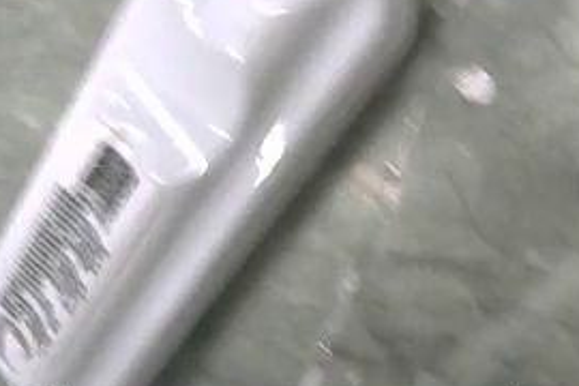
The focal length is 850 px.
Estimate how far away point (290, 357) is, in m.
0.178
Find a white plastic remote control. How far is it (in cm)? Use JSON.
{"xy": [266, 18], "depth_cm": 14.2}
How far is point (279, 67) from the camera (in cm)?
14.5
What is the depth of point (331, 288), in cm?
16.9
